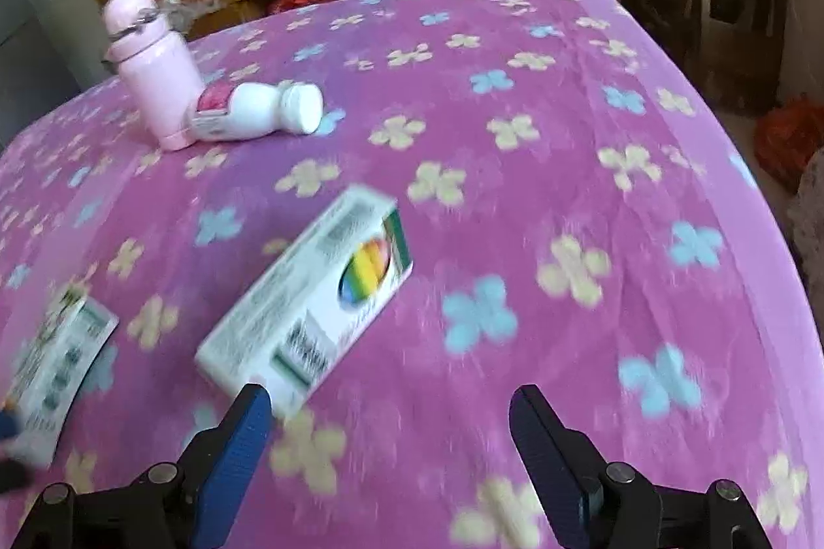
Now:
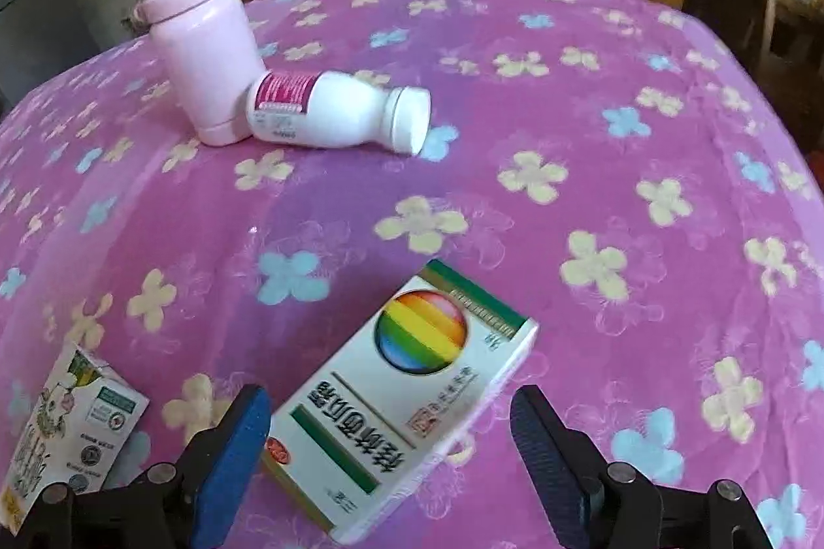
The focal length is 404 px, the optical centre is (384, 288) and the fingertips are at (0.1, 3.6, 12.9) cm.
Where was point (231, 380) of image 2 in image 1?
[175, 295]
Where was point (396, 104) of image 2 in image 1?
[288, 96]
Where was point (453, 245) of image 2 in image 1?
[328, 187]
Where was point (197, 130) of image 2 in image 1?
[159, 140]
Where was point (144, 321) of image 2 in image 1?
[119, 273]
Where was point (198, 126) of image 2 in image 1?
[159, 138]
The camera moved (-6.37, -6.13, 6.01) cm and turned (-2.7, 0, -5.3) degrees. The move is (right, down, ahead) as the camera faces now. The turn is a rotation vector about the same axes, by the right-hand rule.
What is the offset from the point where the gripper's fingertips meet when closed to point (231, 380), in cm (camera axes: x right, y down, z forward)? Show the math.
Match in image 1: (175, 295)
Lens distortion: too large to triangulate
Estimated depth ≈ 17.5 cm
Right of the camera ≈ -7.1 cm
Down from the camera ≈ 4.3 cm
Offset = (right, down, depth) - fingertips = (-7.1, 4.3, 17.5) - (0.1, 3.6, 12.9) = (-7.2, 0.7, 4.6) cm
Is that point where the fingertips would close? no
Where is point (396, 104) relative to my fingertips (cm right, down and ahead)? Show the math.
Match in image 1: (288, 96)
Lens distortion: too large to triangulate
Estimated depth ≈ 20.6 cm
Right of the camera ≈ 0.7 cm
Down from the camera ≈ -10.2 cm
Offset = (right, down, depth) - fingertips = (0.7, -10.2, 20.6) - (0.1, 3.6, 12.9) = (0.6, -13.8, 7.7) cm
Is that point where the fingertips would close? no
